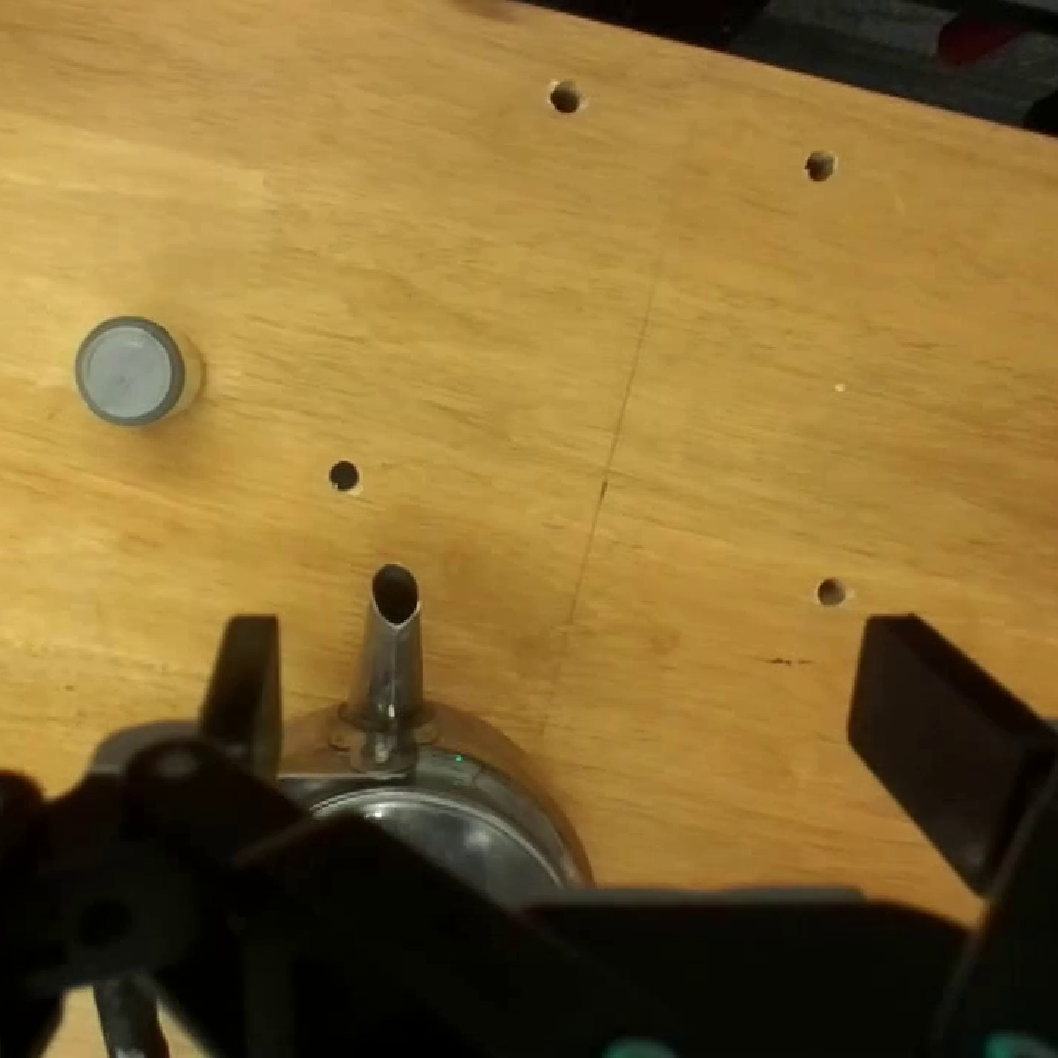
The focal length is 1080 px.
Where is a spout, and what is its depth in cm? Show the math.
Pixel: (382, 710)
Edge pixels: (371, 771), (417, 583)
Apparent span = sqrt((417 - 371)**2 + (771 - 583)**2) = 194 px
Actual span ~ 5.0 cm
Distance = focal length * actual span / apparent span = 1080 * 5.0 / 194 = 27.8 cm
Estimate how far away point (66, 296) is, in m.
0.331
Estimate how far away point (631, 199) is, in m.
0.332
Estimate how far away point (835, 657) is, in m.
0.347
